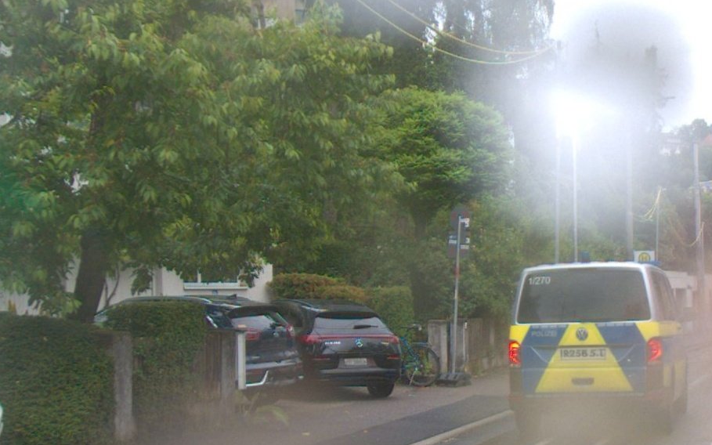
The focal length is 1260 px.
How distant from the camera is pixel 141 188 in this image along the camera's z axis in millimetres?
11415

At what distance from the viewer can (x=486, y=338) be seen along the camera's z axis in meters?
26.1

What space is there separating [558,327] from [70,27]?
583 centimetres

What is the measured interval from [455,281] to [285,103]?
11338 mm

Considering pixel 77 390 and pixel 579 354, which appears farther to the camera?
pixel 579 354

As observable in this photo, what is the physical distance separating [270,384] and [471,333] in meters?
8.35

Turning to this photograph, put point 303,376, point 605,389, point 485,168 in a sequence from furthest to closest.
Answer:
point 485,168 → point 303,376 → point 605,389

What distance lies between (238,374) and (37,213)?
420 cm

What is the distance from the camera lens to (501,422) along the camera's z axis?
53.7ft

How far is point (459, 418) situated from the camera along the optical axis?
16.5 meters

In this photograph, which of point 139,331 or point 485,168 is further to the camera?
point 485,168

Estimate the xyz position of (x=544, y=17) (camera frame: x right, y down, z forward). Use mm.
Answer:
(6666, -6896, 44575)

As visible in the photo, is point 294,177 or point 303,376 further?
point 303,376

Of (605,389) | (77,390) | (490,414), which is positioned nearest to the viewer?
(77,390)

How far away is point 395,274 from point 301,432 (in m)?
10.6

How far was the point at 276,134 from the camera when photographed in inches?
550

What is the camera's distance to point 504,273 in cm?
2673

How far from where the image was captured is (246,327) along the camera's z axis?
17.2 metres

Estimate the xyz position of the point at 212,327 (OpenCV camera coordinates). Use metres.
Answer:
(-1.60, 1.13, 14.37)

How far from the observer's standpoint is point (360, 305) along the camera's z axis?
1957 centimetres

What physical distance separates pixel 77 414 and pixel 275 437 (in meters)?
2.90

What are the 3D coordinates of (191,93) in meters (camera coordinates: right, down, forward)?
(-1.41, -1.06, 11.26)

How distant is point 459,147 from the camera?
2666 cm
